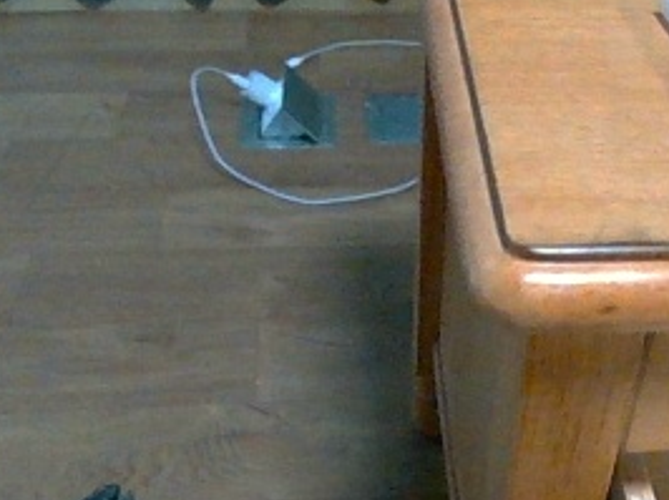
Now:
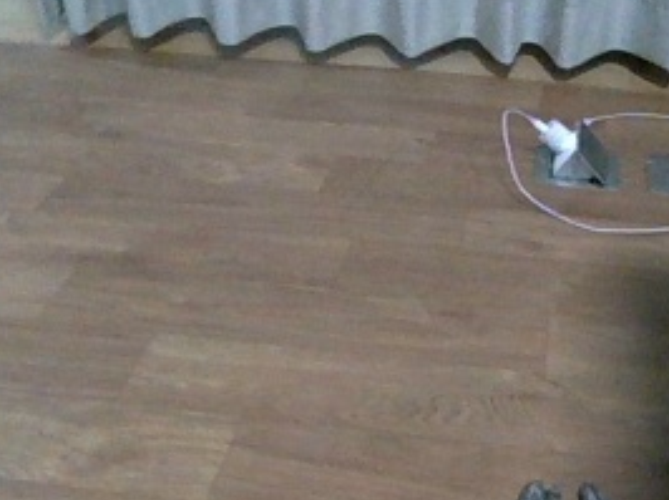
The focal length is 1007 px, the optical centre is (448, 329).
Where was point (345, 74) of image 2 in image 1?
[16, 24]
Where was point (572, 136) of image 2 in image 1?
[276, 87]
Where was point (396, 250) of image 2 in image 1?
[83, 259]
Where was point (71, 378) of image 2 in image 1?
out of view
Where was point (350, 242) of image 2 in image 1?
[28, 257]
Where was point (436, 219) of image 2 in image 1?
[129, 212]
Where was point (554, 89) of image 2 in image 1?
[263, 17]
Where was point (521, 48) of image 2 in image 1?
out of view
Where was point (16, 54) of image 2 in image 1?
out of view
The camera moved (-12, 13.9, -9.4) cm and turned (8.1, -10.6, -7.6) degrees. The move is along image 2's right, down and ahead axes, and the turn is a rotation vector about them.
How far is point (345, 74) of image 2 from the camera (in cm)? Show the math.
Same point in image 1: (16, 24)
Lens distortion: small
Without the rotation = (16, 24) rotated by (-8.1, 10.6, 7.6) degrees = (263, 149)
Shift in x = 263 - 345 = -82 px
Pixels from centre = 263 - 448 = -185 px
Depth = (focal length · move right - pixels from centre · move ahead) / shift = (1007 · (-12) - (-185) · (-9.4)) / (-82) = (-12084 - 1739) / (-82) = -13823 / (-82) = 168.6 cm
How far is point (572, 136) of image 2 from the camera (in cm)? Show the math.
Same point in image 1: (276, 87)
Lens distortion: small
Without the rotation = (276, 87) rotated by (-8.1, 10.6, 7.6) degrees = (489, 228)
Shift in y = 228 - 136 = 92 px
Pixels from centre = 228 - 329 = -101 px
Depth = (focal length · move down - pixels from centre · move ahead) / shift = (1007 · 13.9 - (-101) · (-9.4)) / 92 = (13997.3 - 949.4) / 92 = 13047.9 / 92 = 141.8 cm
